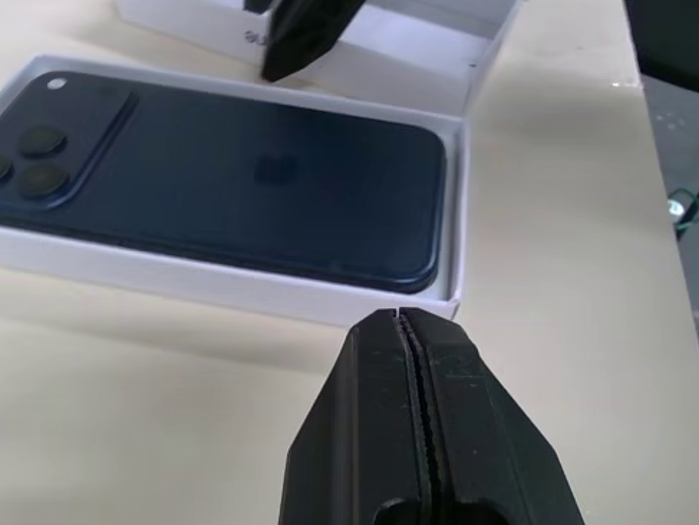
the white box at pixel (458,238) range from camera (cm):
18.7
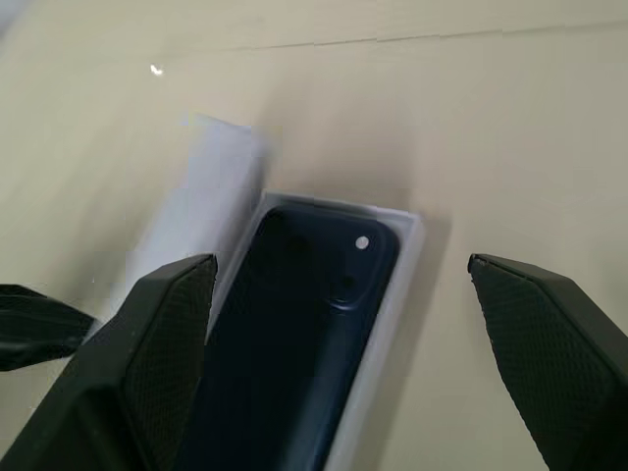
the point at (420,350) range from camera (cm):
14.8
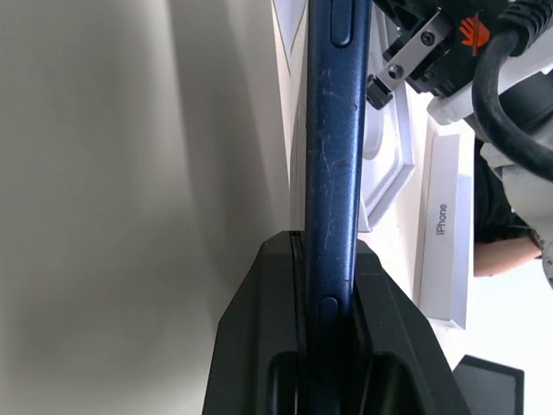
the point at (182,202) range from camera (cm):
11.9
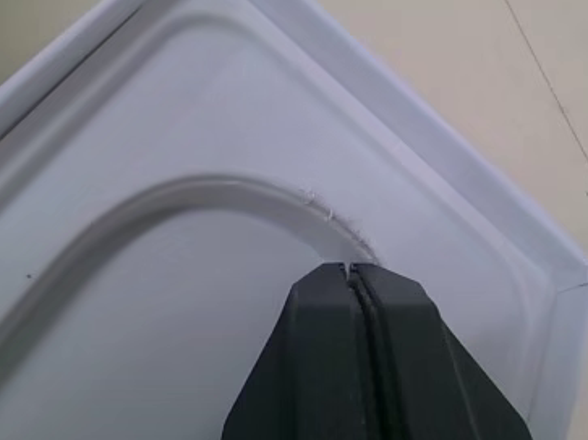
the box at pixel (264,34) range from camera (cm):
12.2
